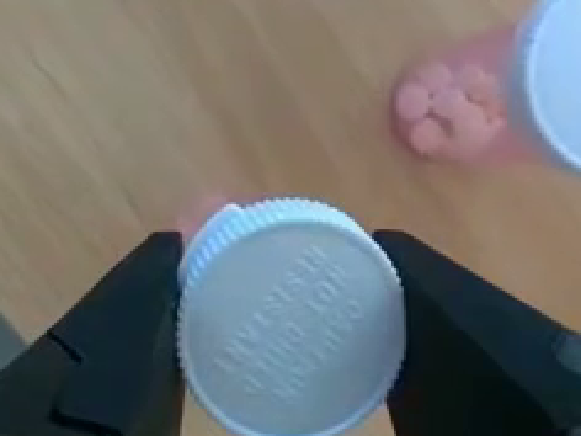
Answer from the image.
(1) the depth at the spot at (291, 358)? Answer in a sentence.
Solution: The photo places the spot at (291, 358) at a depth of 8.1cm.
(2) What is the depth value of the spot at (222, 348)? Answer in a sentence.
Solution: The distance from the camera to the spot at (222, 348) is 8.2cm.
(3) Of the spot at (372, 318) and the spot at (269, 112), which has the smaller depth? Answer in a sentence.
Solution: Of the spot at (372, 318) and the spot at (269, 112), the one in front from the camera's view is the spot at (372, 318).
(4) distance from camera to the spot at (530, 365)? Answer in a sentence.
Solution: The scene depth at the spot at (530, 365) is 7.3cm.
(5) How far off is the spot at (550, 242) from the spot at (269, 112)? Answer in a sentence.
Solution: The distance of the spot at (269, 112) from the spot at (550, 242) is about 6.3cm.
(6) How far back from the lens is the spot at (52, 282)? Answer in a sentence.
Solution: Relative to the camera, the spot at (52, 282) sits at a depth of 15.2cm.
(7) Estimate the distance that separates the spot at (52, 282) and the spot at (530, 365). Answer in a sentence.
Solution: Measured in 3D, the distance from the spot at (52, 282) to the spot at (530, 365) is 10.4cm.
